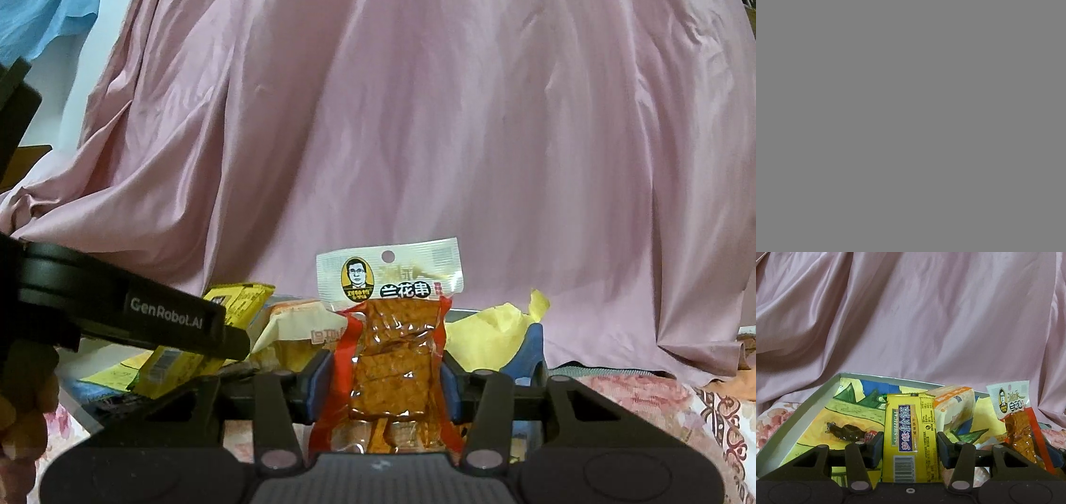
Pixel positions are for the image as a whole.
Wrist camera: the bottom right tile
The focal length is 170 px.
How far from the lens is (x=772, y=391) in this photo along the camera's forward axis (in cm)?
25.0

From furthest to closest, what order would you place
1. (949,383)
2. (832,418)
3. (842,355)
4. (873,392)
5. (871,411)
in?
(949,383), (842,355), (873,392), (871,411), (832,418)

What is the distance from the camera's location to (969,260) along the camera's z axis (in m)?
0.289

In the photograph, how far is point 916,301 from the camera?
14.28 inches

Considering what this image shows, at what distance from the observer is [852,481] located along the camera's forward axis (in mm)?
56

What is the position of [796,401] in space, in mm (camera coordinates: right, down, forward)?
(-209, 38, 262)

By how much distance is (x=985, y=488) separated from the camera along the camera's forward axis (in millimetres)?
50

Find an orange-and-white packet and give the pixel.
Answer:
[955, 406]

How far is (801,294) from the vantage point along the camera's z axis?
222mm

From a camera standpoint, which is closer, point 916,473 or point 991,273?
point 916,473

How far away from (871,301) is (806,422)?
29.4cm

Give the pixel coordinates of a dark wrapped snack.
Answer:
(846, 431)

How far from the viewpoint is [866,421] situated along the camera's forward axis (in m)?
0.240

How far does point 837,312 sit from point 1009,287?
1.163 feet

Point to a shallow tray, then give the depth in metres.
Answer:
(793, 417), 0.181 metres

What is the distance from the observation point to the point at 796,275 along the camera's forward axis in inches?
9.22

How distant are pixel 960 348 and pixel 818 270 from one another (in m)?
0.332

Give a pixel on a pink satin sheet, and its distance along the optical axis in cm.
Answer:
(908, 316), 37.3 cm

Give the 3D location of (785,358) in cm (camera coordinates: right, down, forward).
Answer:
(-24.5, -4.5, 26.9)

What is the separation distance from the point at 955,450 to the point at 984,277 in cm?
34.5

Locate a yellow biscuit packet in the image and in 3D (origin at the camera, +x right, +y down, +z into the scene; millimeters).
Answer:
[910, 420], at (-1, 37, 147)

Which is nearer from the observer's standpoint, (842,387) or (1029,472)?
(1029,472)
